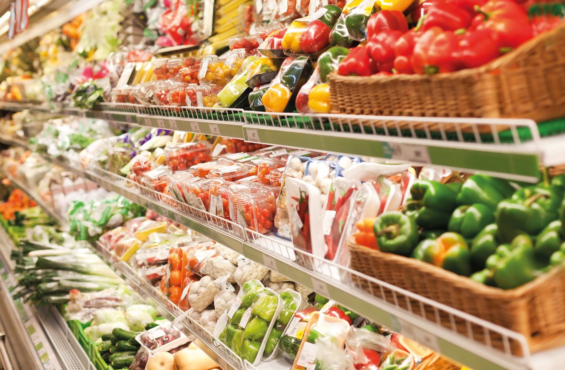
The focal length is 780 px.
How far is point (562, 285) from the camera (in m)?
1.087
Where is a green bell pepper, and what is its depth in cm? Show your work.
Location: (484, 190)
Endpoints: (457, 194), (514, 189)
Apparent size = √((514 − 457)² + (194 − 189)²) = 57 px
Actual size ≈ 9.1 cm
Distance from the camera = focal length × actual size / apparent size = 780 × 9.1 / 57 = 124.5 cm
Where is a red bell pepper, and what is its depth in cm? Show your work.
Location: (436, 52)
Endpoints: (413, 69), (456, 37)
Apparent size = √((456 − 413)² + (69 − 37)²) = 54 px
Actual size ≈ 7.9 cm
Distance from the camera = focal length × actual size / apparent size = 780 × 7.9 / 54 = 114.1 cm
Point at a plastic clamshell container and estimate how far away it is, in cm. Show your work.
Location: (160, 334)
Endpoints: (135, 339), (187, 336)
Apparent size = √((187 − 135)² + (339 − 336)²) = 52 px
Actual size ≈ 14.9 cm
Distance from the camera = focal length × actual size / apparent size = 780 × 14.9 / 52 = 223.5 cm
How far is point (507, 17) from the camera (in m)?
1.134
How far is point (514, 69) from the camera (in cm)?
109.6
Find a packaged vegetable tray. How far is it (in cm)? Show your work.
Location: (250, 321)
Endpoints: (237, 354), (263, 285)
Apparent size = √((263 − 237)² + (354 − 285)²) = 74 px
Actual size ≈ 16.9 cm
Distance from the camera = focal length × actual size / apparent size = 780 × 16.9 / 74 = 178.1 cm
